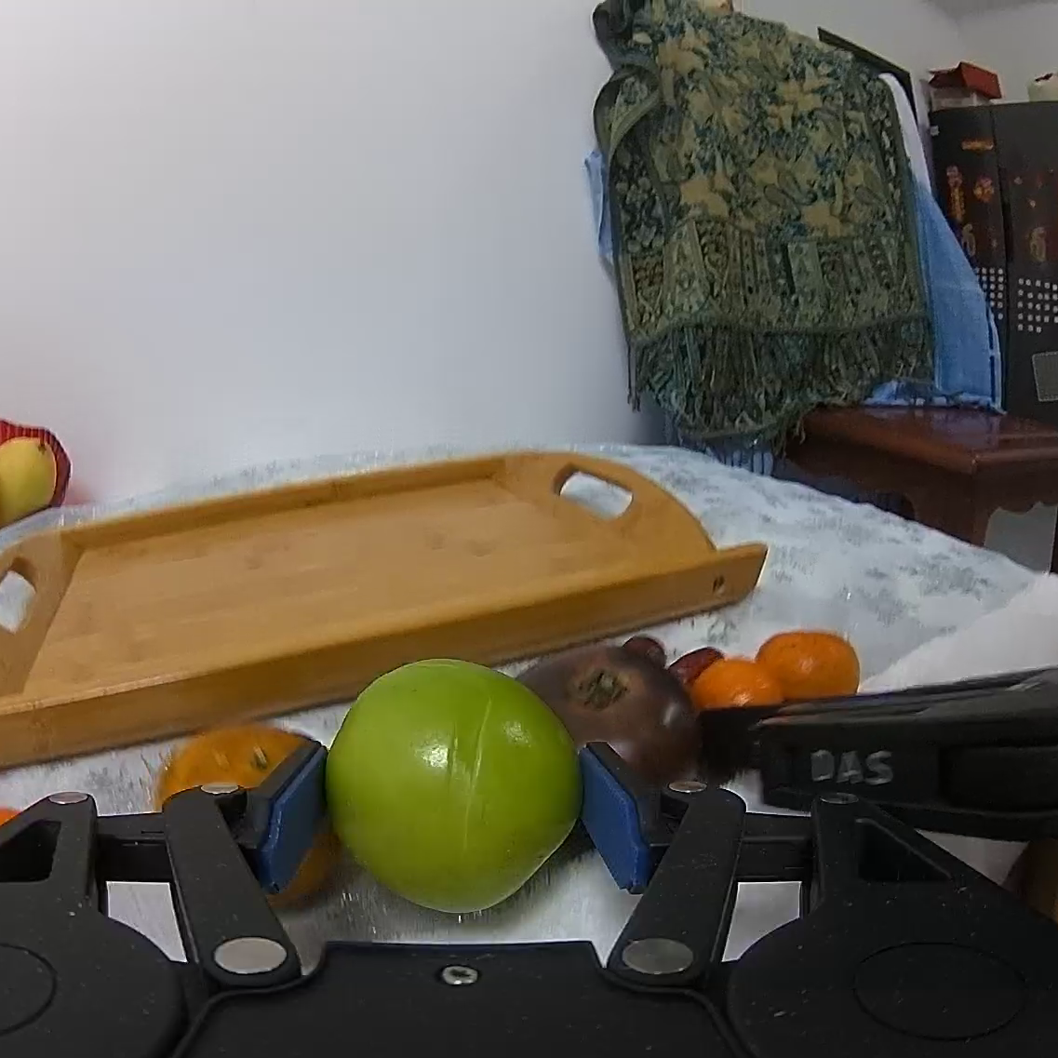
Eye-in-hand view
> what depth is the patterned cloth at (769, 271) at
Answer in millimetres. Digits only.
811
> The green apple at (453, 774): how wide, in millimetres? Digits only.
52
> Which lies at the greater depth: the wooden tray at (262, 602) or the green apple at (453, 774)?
wooden tray
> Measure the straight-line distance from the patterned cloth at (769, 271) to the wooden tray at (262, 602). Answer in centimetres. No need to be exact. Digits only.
83
